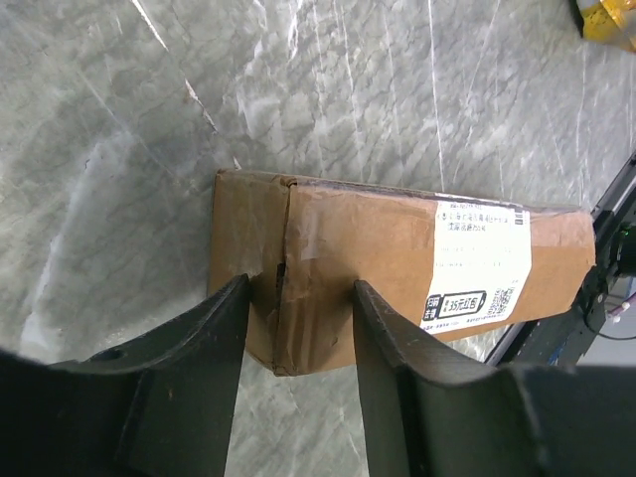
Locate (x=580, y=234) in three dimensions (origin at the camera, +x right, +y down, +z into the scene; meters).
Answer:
(0.167, -0.004, 0.243)

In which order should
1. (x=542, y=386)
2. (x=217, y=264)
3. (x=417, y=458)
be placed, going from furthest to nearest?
1. (x=217, y=264)
2. (x=417, y=458)
3. (x=542, y=386)

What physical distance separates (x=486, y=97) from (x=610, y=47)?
231 mm

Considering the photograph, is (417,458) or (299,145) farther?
(299,145)

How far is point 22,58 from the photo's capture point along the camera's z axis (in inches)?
5.59

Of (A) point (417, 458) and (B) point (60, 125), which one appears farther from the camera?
(B) point (60, 125)

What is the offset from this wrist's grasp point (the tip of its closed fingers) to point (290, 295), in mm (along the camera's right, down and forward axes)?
(-3, 1, -16)

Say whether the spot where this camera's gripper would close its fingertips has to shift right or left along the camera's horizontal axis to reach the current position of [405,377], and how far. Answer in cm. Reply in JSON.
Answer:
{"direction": "right", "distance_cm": 2.1}

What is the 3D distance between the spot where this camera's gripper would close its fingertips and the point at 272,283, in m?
0.017

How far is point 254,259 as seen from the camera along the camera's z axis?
0.148 metres

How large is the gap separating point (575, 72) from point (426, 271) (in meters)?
0.343

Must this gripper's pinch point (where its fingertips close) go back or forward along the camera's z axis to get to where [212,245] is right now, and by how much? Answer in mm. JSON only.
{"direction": "forward", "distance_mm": 39}

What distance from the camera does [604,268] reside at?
45.9cm

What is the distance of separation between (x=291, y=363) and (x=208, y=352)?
1.97 inches

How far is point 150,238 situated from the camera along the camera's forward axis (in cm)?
17.6

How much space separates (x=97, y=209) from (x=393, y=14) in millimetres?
202

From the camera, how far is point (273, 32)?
19.5 cm

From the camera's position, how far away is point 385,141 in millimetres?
248

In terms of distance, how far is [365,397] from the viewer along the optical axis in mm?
111

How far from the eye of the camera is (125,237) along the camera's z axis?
17.0 cm

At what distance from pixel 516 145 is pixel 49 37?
1.088 ft

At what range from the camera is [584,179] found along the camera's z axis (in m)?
0.419

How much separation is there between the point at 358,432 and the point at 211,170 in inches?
8.09

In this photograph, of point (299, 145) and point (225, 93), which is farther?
point (299, 145)

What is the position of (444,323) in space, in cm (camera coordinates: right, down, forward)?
(6.1, 3.9, 18.4)

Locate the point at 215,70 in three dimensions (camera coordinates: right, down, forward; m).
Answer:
(-0.048, -0.080, 0.182)

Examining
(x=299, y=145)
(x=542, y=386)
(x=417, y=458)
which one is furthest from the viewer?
(x=299, y=145)
